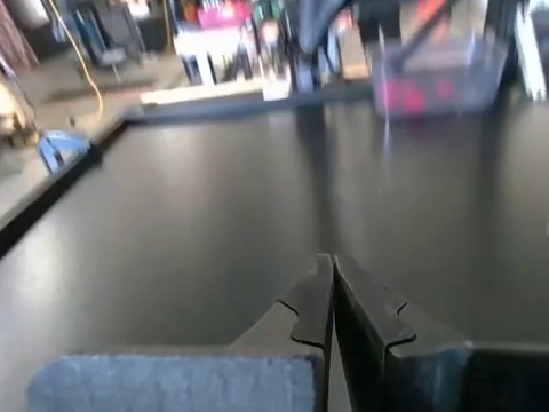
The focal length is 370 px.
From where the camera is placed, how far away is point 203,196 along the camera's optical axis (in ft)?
1.537

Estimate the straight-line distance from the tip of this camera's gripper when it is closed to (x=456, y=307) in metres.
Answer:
0.204

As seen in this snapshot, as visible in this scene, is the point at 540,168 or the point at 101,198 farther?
the point at 101,198

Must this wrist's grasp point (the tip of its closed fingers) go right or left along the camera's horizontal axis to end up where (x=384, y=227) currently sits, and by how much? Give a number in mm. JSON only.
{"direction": "right", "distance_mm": 90}

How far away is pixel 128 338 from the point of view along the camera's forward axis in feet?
0.985

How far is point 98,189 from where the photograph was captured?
1.752ft

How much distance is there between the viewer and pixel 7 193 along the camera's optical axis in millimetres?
2612

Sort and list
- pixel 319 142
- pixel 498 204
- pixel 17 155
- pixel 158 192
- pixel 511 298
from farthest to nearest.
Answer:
1. pixel 17 155
2. pixel 319 142
3. pixel 158 192
4. pixel 498 204
5. pixel 511 298

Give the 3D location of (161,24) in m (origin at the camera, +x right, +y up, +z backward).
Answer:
(-1.335, 2.161, -4.516)

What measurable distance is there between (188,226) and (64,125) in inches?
138.69

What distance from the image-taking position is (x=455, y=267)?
0.297m

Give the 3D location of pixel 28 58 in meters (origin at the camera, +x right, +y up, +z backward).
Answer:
(-2.749, 1.645, -4.330)

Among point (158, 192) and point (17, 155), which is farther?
point (17, 155)

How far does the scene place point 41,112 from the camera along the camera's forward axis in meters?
3.797

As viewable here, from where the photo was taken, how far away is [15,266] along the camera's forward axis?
1.357ft

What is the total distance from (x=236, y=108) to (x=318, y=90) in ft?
0.521

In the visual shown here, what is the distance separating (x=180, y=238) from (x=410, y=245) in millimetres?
234

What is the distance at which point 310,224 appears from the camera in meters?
0.381

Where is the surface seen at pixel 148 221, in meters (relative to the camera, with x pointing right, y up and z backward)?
(-0.146, -0.018, -0.442)

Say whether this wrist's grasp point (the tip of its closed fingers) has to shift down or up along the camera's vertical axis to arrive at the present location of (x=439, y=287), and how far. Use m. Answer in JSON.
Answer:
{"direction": "down", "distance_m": 0.044}

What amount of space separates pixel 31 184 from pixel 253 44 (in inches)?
78.51

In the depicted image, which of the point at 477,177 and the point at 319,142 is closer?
the point at 477,177

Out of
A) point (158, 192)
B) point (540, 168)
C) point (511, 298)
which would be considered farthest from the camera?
point (158, 192)

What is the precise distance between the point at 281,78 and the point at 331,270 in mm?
739

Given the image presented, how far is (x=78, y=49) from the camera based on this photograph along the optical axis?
4455 mm

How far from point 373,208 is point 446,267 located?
0.348 ft

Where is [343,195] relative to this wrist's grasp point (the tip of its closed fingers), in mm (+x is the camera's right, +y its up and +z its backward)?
(61, 32, -307)
